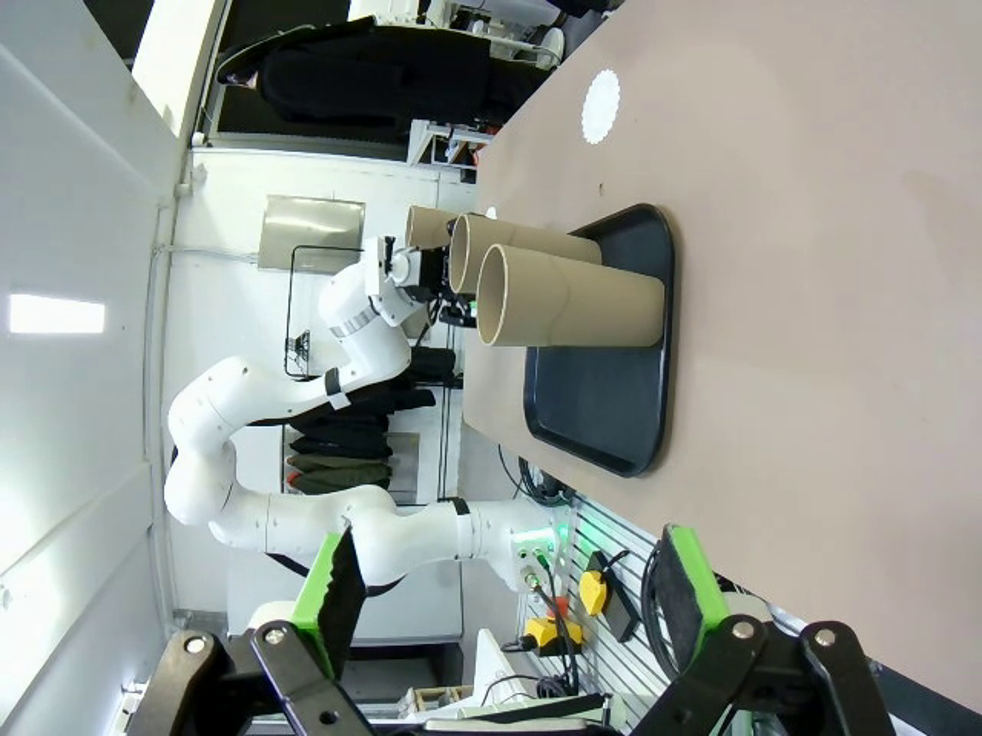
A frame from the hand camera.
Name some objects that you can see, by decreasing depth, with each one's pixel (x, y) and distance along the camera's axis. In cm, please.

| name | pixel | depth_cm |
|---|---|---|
| hanging dark jacket | [427, 364] | 412.9 |
| hanging dark jacket | [346, 477] | 383.9 |
| hanging dark jacket | [299, 462] | 382.5 |
| hanging dark jacket | [304, 445] | 381.3 |
| brown cardboard tube | [427, 227] | 97.9 |
| yellow connector | [593, 589] | 81.9 |
| metal wall panel | [629, 670] | 74.4 |
| white round sticker | [600, 105] | 60.9 |
| black tray | [606, 408] | 58.7 |
| brown cardboard tube | [473, 235] | 57.3 |
| brown cardboard tube | [525, 298] | 42.7 |

